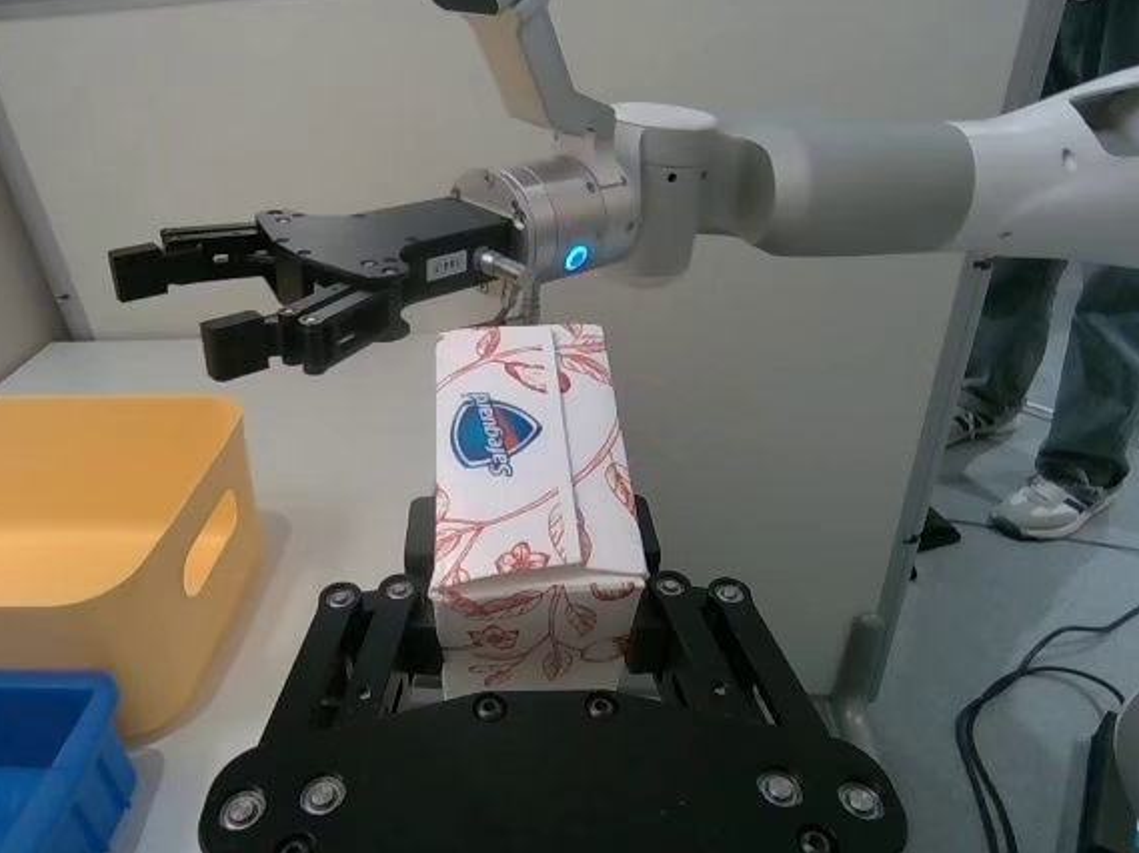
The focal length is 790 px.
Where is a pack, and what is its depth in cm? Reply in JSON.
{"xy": [533, 469], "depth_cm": 15.7}
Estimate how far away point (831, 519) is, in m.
0.993
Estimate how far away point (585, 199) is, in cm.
35.4
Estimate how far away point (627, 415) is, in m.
0.926
